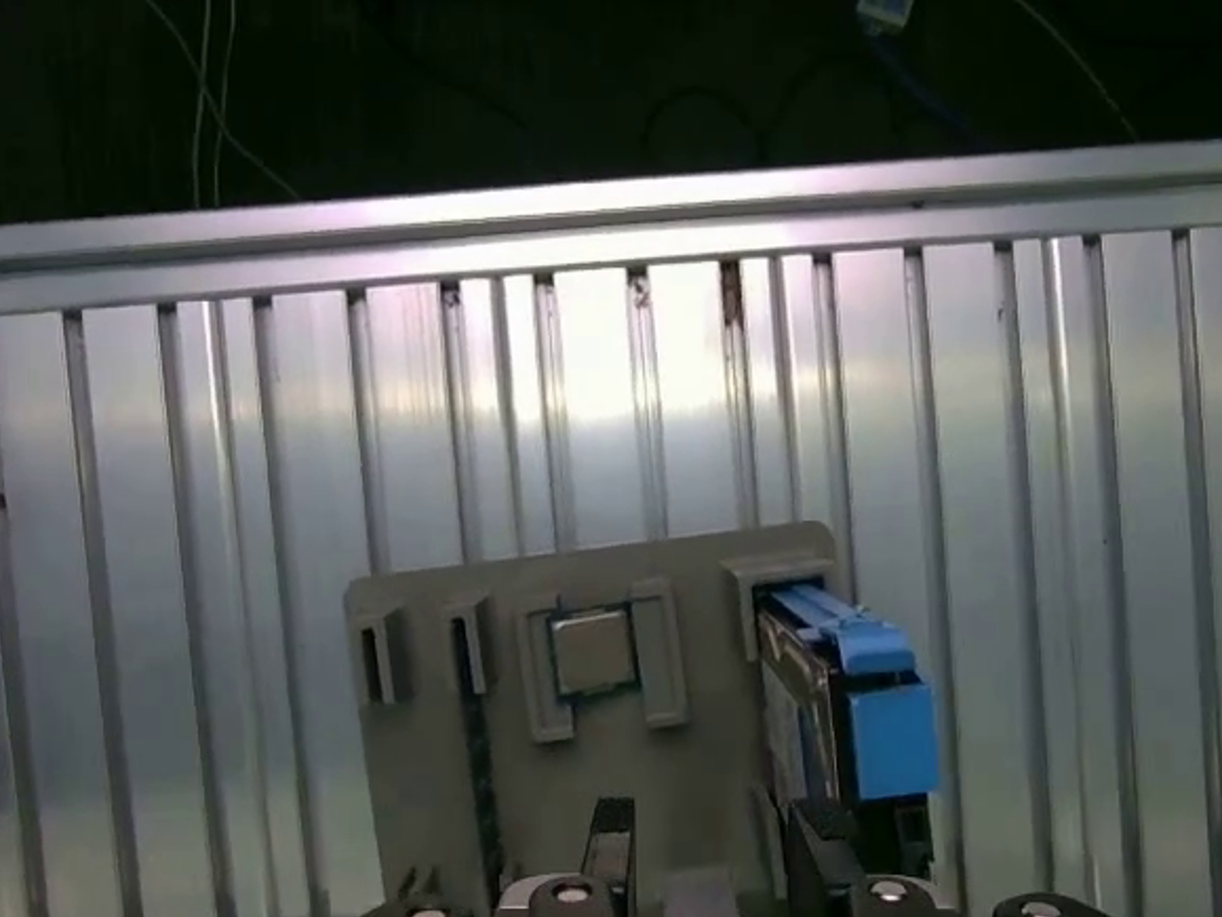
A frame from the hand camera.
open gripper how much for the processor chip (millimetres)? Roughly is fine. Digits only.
33
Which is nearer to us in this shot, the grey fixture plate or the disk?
disk
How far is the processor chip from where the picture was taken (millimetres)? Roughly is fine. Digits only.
343
